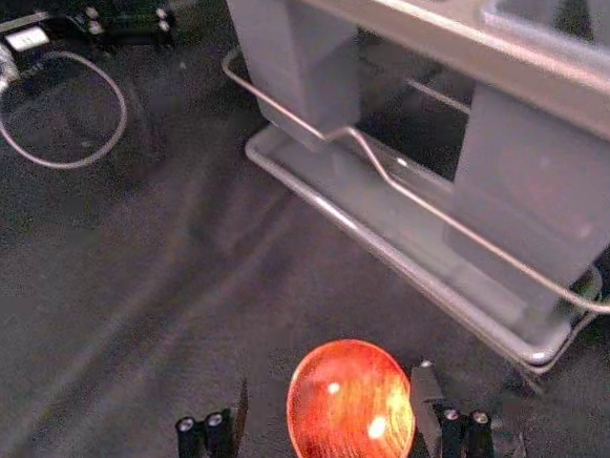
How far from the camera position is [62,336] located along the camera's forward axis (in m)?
0.268

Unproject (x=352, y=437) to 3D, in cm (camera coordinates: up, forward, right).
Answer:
(-10.5, 20.6, 2.4)

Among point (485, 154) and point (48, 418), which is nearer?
point (485, 154)

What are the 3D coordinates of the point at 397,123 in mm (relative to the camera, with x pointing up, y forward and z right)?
(82, 322, 72)

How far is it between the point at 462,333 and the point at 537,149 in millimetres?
126

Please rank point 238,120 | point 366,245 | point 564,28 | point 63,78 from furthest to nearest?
point 63,78 > point 238,120 > point 366,245 > point 564,28

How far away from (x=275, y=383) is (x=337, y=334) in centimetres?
4.5

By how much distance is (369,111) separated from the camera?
1.094 feet

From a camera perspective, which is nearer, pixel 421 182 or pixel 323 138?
pixel 323 138

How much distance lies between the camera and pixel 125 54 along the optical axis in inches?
16.55

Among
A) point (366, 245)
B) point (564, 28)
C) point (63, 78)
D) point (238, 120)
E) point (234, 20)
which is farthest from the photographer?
point (63, 78)

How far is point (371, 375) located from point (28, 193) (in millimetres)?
304

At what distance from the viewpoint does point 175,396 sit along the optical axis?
23.8cm

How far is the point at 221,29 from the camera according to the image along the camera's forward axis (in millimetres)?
428

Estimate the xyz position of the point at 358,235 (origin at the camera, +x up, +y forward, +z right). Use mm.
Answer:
(-4, 260, 33)

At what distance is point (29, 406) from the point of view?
9.81 inches

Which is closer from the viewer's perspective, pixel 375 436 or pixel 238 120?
pixel 375 436

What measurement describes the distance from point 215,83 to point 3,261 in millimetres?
226

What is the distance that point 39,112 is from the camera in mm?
380

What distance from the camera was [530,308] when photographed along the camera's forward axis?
217 mm

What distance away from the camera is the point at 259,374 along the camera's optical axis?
23.6cm

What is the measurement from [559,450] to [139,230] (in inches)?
11.13

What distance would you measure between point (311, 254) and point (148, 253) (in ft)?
0.377
